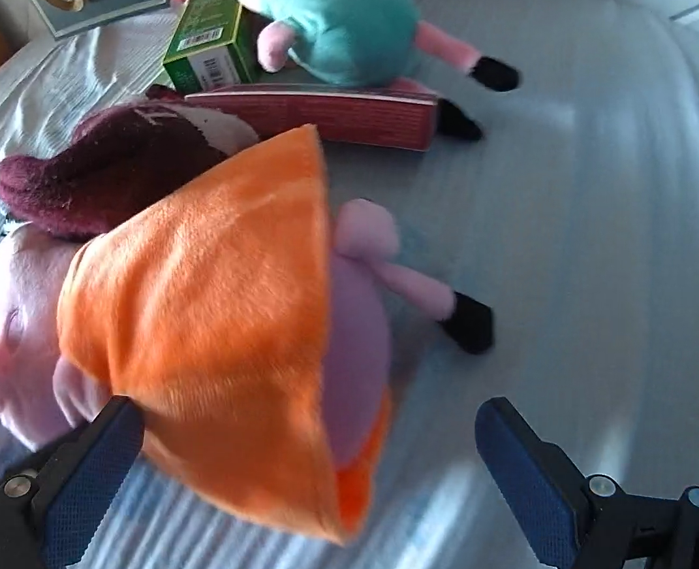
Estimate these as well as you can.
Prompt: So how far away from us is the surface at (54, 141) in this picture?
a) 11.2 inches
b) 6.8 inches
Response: a

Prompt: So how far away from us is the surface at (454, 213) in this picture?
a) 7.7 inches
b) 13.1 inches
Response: a

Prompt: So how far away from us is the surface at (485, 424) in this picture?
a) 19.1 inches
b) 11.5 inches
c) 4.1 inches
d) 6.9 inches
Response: c

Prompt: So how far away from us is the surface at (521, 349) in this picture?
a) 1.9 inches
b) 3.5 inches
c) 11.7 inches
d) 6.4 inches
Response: d

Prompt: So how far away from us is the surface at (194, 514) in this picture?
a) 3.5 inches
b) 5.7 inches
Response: b

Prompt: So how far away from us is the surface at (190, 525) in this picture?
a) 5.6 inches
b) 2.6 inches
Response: a

